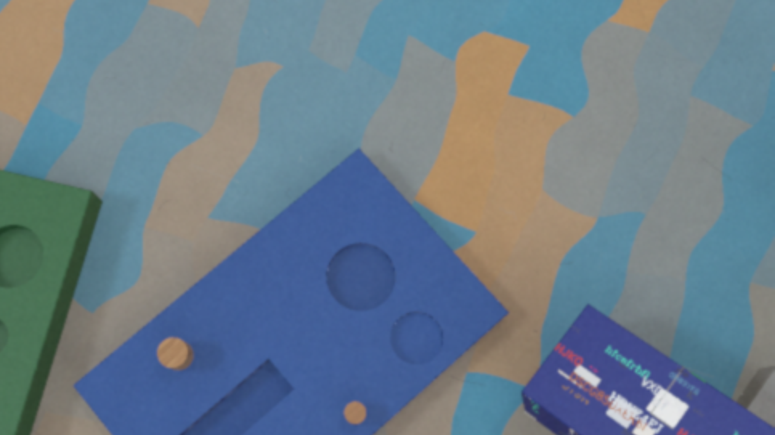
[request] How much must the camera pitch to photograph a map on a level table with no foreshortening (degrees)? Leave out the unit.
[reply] 14
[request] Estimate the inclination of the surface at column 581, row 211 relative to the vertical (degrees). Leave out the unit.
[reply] 90
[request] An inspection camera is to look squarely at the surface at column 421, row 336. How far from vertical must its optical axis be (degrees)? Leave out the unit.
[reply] 0
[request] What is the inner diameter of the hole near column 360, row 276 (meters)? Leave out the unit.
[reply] 0.03
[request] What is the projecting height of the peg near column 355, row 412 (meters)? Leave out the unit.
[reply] 0.01
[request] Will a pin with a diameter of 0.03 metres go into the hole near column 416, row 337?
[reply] No
